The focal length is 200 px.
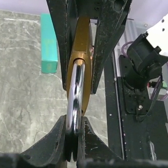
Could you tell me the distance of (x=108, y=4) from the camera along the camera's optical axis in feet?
0.472

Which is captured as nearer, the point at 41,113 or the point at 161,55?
the point at 161,55

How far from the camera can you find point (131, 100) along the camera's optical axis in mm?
520

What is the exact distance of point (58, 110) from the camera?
47.6cm

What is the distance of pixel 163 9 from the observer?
0.711 meters

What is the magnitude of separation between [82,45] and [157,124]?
0.426m

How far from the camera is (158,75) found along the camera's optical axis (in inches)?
19.07

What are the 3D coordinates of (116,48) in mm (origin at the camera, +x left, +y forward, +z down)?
(-103, 639, -110)

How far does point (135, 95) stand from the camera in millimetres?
527

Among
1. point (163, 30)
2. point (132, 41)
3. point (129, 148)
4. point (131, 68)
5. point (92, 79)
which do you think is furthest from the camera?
point (132, 41)

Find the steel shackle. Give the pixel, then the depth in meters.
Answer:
(75, 90), 0.116 meters

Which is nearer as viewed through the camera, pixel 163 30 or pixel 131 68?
pixel 163 30

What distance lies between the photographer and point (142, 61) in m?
0.447

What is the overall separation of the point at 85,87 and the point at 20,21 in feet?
1.846

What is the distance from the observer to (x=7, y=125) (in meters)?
0.432

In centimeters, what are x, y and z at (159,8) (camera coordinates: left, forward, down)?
(-26.1, 70.8, -26.0)

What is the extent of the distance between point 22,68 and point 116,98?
0.259m

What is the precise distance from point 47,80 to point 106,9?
394 millimetres
